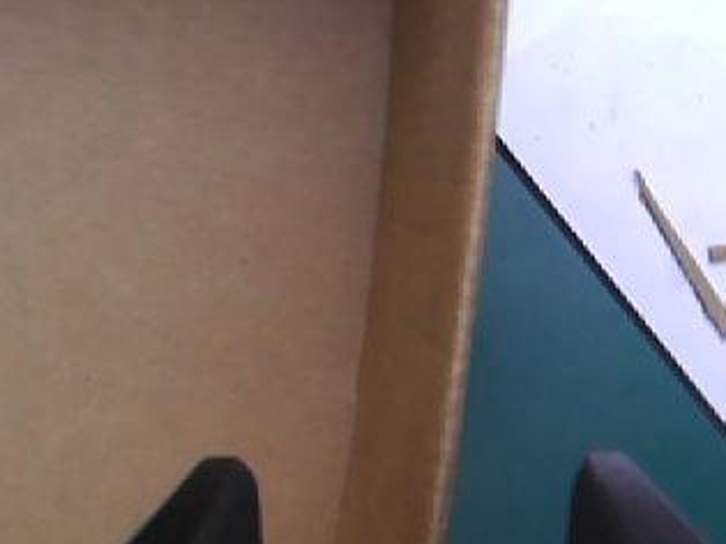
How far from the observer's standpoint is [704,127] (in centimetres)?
30.0

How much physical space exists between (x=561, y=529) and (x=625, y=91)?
0.114 metres

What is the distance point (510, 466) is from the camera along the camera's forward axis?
280 millimetres

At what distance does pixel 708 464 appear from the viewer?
0.919ft

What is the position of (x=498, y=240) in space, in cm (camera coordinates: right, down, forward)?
(3.3, -0.8, 27.4)

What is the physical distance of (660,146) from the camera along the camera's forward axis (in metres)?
0.300

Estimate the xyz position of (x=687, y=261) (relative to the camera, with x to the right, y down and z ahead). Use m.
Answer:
(0.086, -0.003, 0.301)

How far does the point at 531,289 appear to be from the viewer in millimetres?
276

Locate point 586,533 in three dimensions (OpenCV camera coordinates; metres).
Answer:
(0.022, 0.025, 0.110)

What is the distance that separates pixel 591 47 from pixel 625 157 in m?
0.031

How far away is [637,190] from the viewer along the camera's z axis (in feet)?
0.985

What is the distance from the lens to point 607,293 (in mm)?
277

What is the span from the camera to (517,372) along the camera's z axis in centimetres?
27.8

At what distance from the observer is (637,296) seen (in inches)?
11.73
